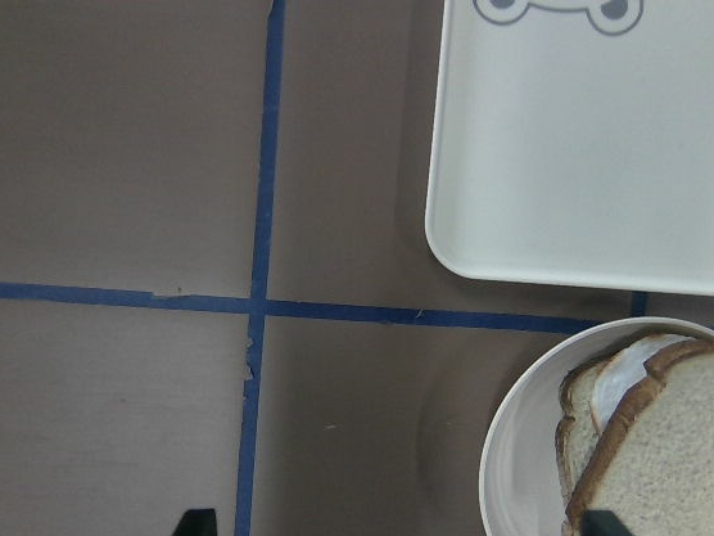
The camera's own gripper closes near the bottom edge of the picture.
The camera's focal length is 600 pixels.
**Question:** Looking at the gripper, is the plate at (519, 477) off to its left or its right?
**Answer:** right

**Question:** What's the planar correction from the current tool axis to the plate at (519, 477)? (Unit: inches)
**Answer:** 3.8 to the right, 2.9 down

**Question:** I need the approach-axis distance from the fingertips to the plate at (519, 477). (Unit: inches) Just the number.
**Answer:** 8.5

